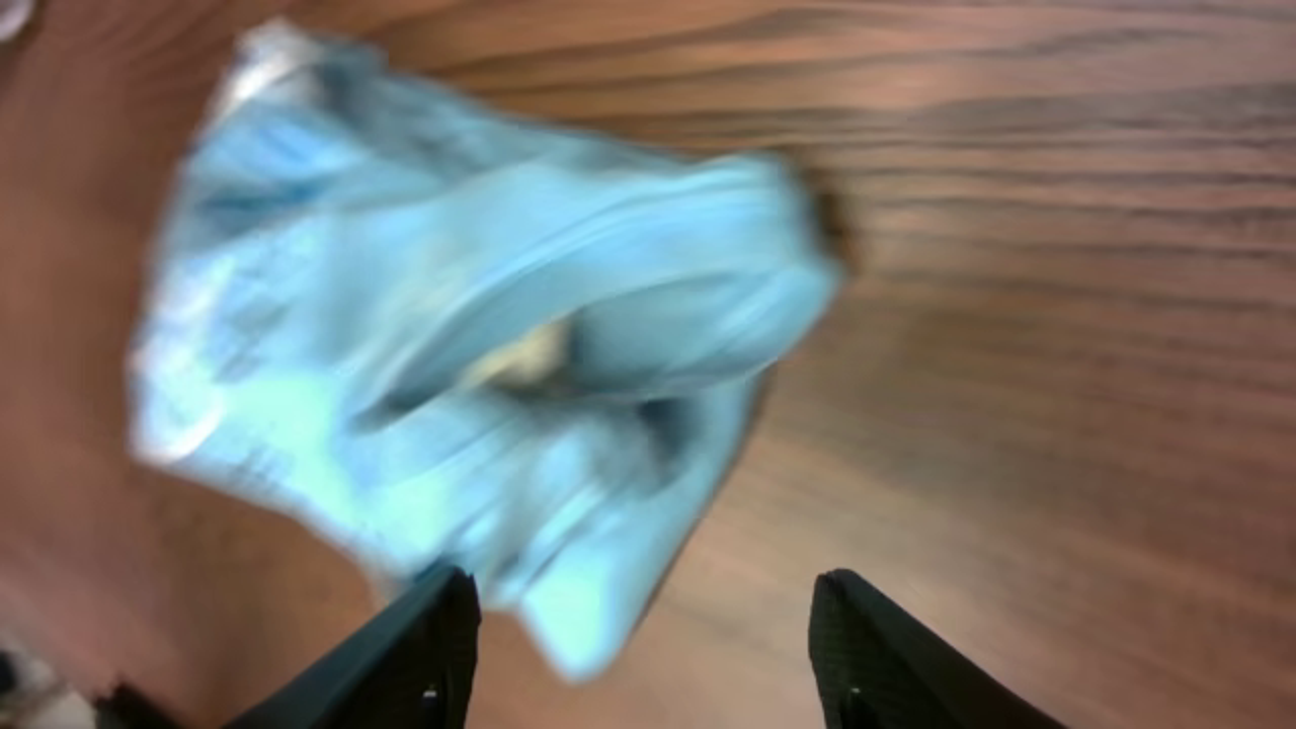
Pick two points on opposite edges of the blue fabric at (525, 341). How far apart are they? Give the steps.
Physical size ≈ 20.9 cm
Endpoints: (187, 167), (736, 450)
Size in the image = √((736 - 187)² + (450 - 167)²) = 618 px
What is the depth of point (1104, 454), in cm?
16.5
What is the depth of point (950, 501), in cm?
18.5
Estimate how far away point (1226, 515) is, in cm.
15.6
